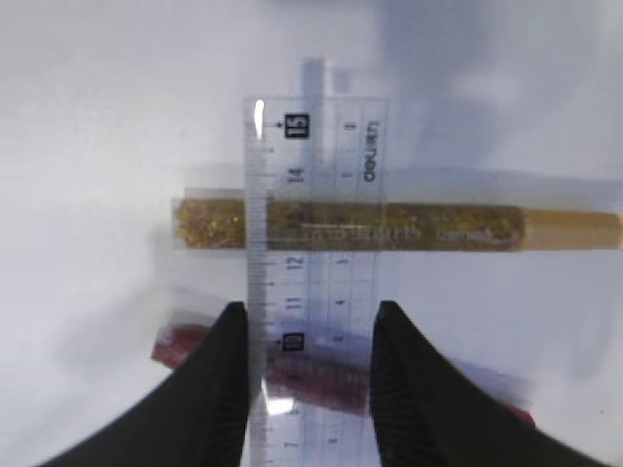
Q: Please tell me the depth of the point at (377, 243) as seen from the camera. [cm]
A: 13.3 cm
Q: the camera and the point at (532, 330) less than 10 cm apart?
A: No
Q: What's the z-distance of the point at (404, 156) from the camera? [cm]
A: 13.8 cm
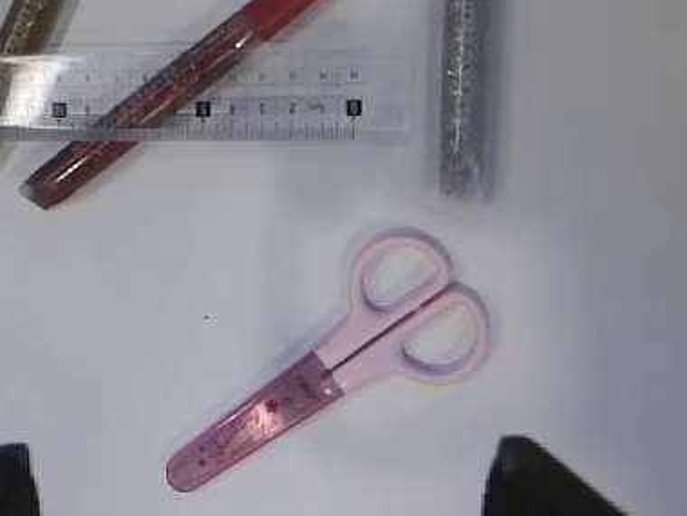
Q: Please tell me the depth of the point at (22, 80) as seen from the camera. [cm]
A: 30.0 cm
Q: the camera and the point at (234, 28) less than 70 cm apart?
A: Yes
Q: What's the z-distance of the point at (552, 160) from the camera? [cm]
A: 29.9 cm
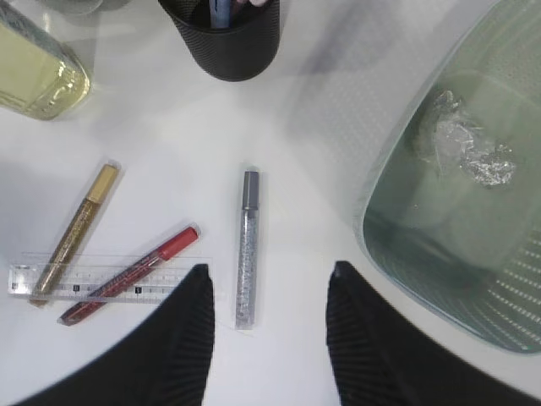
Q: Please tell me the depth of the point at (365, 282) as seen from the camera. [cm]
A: 10.4 cm
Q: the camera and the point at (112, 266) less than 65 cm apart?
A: Yes
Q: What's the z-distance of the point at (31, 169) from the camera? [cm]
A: 35.9 cm
